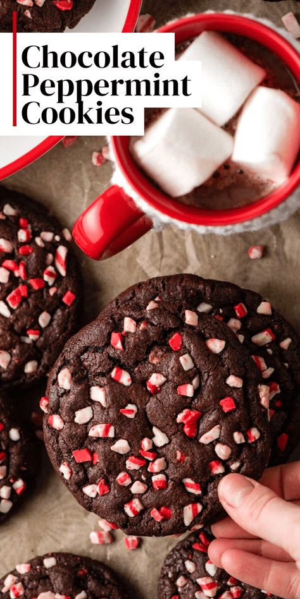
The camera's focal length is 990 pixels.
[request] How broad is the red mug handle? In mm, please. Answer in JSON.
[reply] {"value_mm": 23}
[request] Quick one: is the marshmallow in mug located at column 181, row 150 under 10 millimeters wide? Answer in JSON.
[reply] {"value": false}
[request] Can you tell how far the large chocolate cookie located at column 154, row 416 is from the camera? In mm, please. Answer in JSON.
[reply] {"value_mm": 428}
